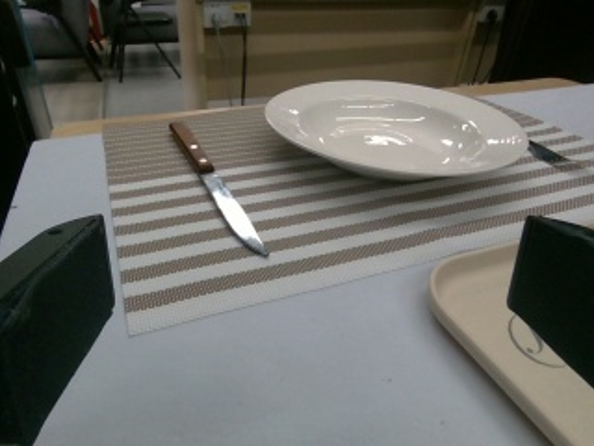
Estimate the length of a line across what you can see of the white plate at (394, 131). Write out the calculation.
Physical size ≈ 20.2 cm
Edges: (267, 115), (526, 147)
Size in the image = √((526 − 267)² + (147 − 115)²) = 261 px
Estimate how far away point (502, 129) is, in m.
0.333
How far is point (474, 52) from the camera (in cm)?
186.6
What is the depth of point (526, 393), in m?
0.156
